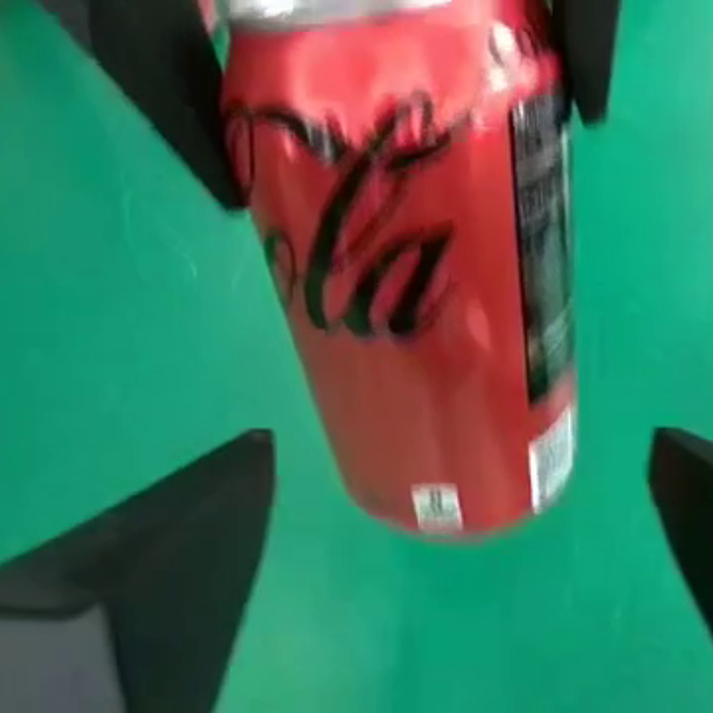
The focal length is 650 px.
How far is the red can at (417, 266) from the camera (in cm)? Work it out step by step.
Actual size: about 5.3 cm
Edges: (272, 269), (567, 263)
Size in pixels = sqrt((567 - 272)^2 + (269 - 263)^2) = 295 px
Distance from the camera = focal length * actual size / size in pixels = 650 * 5.3 / 295 = 11.7 cm
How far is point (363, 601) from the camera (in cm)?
23.6
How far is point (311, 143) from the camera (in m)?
0.10
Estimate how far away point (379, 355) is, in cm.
11.9
